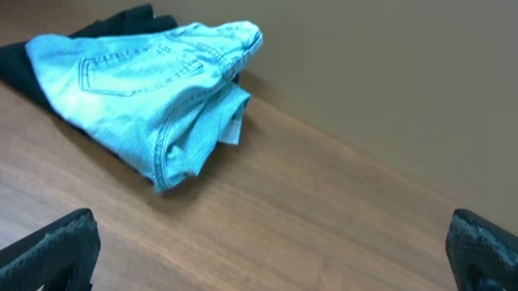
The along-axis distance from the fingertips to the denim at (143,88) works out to 319 mm.
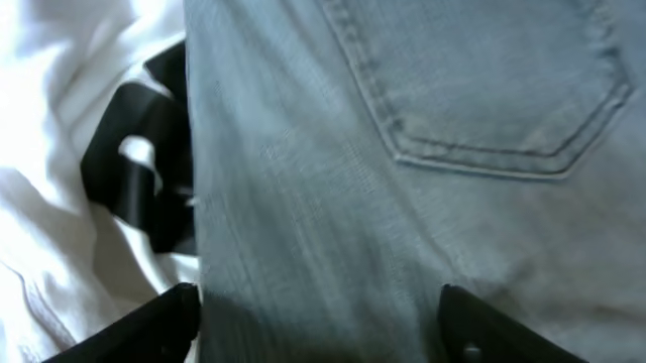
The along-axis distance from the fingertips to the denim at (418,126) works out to 67 mm.
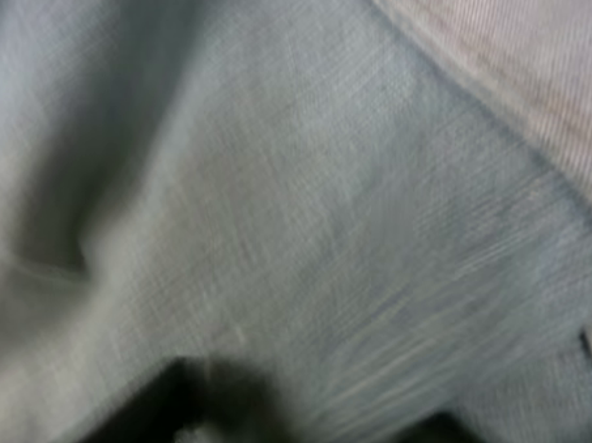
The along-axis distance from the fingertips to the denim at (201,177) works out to 49 mm.
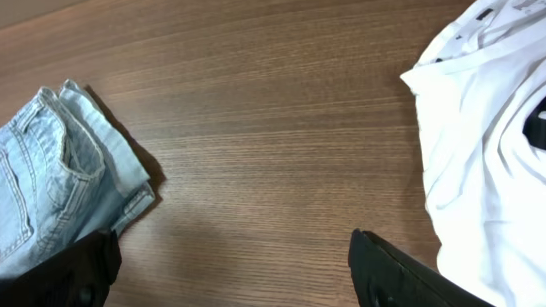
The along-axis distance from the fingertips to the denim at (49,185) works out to 213 mm.
